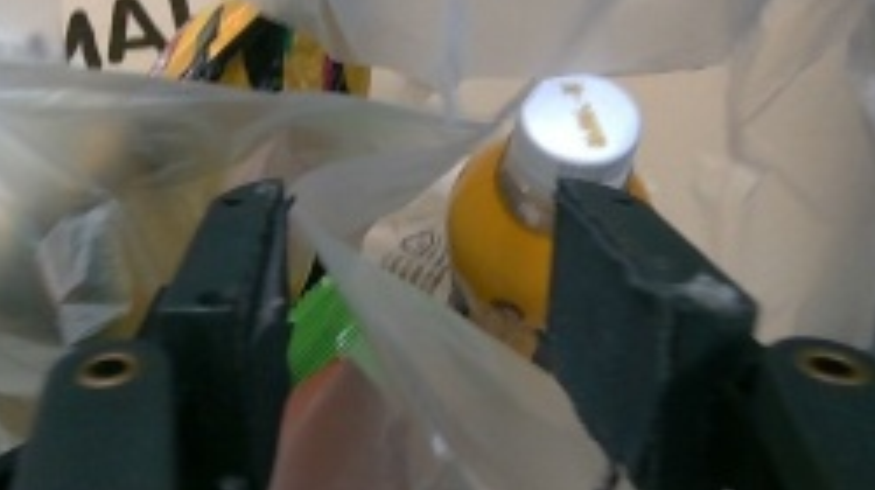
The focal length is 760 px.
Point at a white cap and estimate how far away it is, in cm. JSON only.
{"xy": [575, 141], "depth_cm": 18.2}
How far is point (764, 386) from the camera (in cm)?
6.6
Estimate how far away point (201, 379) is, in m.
0.073
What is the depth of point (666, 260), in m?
0.079
